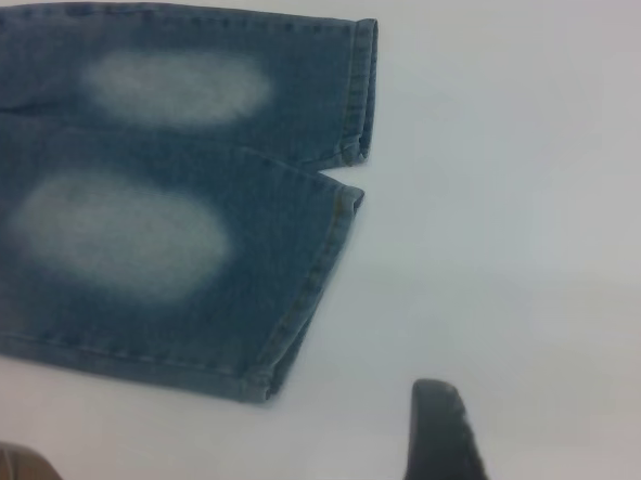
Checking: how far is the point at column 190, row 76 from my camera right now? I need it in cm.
The camera is 59.4 centimetres from the point at column 190, row 76.
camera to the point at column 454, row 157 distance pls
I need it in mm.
Maybe 523 millimetres.
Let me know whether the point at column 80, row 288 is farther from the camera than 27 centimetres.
Yes.
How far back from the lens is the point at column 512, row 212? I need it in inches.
Close to 19.3 inches.
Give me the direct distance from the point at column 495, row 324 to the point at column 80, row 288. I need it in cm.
The distance is about 29.7 centimetres.
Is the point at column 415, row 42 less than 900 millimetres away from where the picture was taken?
Yes.
